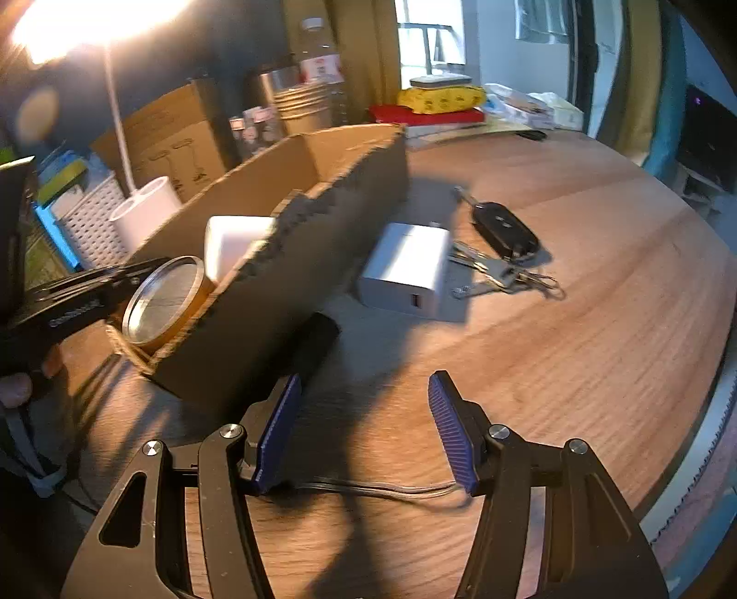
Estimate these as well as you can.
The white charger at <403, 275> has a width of 4.5cm.
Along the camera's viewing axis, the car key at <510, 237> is 18.3cm out.
